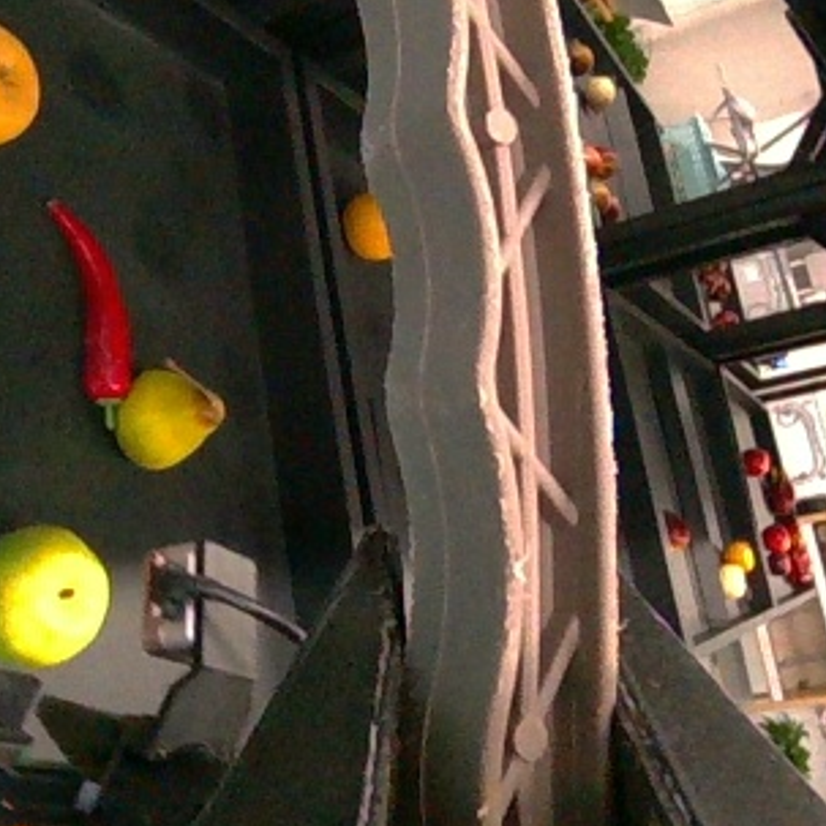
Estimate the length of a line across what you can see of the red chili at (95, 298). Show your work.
Real size ≈ 13.1 cm
Edge pixels: (80, 220), (116, 399)
Size in the image = √((116 - 80)² + (399 - 220)²) = 183 px
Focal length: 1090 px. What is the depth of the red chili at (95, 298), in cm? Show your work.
Depth = focal length × real size / size in the image = 1090 × 13.1 / 183 = 78.0 cm
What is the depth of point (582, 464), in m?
0.081
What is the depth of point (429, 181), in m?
0.083
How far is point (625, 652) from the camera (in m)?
0.078
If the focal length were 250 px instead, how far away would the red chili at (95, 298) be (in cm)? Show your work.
Depth = focal length × real size / size in the image = 250 × 13.1 / 183 = 17.9 cm
